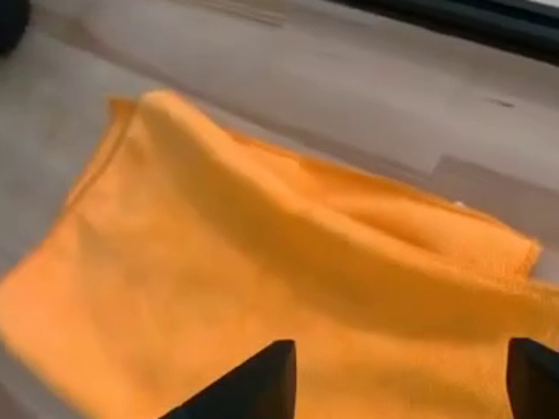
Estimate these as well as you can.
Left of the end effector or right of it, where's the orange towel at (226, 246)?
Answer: Left.
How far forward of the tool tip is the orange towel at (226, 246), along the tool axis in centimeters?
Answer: 20.1 cm.
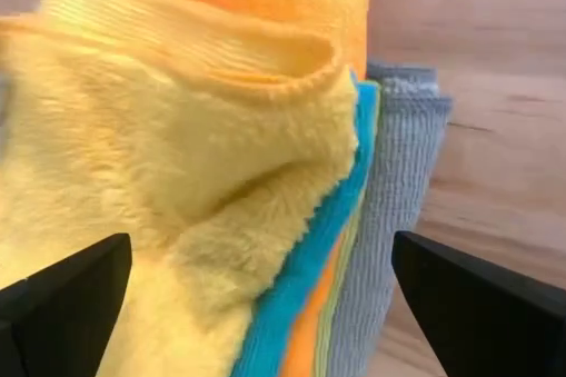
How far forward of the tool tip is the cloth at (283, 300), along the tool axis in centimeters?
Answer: 2.0 cm.
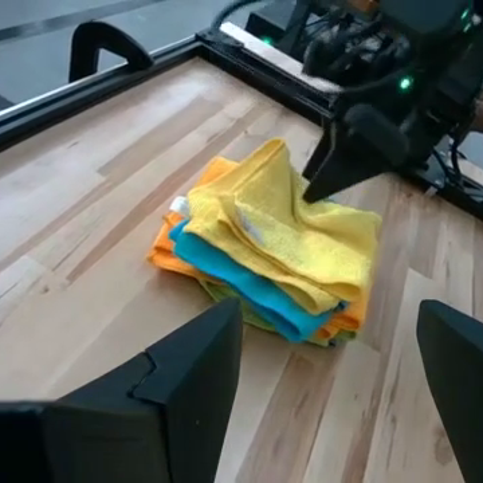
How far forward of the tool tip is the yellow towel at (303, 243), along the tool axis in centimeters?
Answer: 25.4 cm.
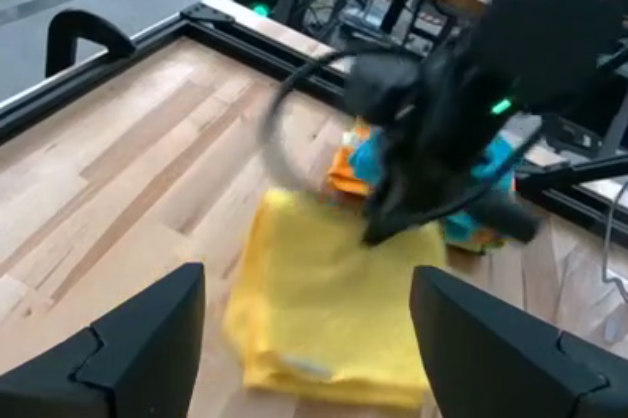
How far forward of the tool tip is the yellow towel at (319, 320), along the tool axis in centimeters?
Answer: 22.4 cm.
